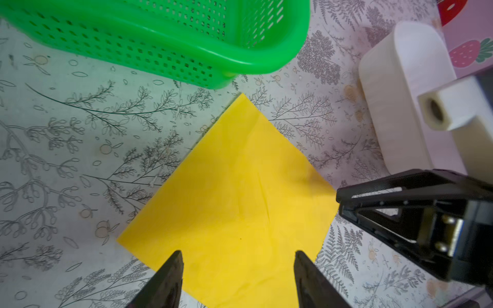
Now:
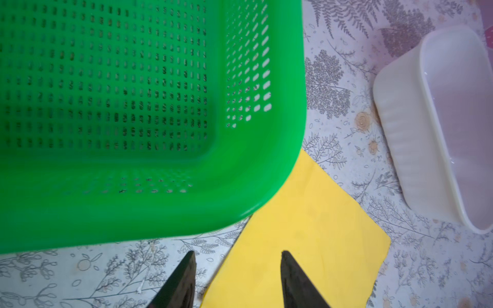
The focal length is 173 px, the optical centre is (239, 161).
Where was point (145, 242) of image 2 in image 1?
[162, 143]
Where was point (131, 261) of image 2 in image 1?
[147, 156]
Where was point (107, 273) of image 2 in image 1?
[125, 162]
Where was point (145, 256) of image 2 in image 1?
[160, 155]
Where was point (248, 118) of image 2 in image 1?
[261, 38]
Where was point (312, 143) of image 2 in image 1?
[308, 99]
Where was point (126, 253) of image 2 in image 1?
[144, 148]
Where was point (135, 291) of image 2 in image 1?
[148, 184]
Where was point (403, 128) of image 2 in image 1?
[383, 96]
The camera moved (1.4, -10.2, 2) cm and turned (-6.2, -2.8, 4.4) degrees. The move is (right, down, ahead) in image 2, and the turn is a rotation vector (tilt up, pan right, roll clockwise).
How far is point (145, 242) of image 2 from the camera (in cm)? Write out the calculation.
Match in image 1: (162, 143)
Lens distortion: small, but non-square pixels can throw off triangulation
Estimated depth: about 16.1 cm
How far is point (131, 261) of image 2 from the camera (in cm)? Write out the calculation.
Match in image 1: (147, 156)
Lens distortion: small, but non-square pixels can throw off triangulation
Estimated depth: about 15.7 cm
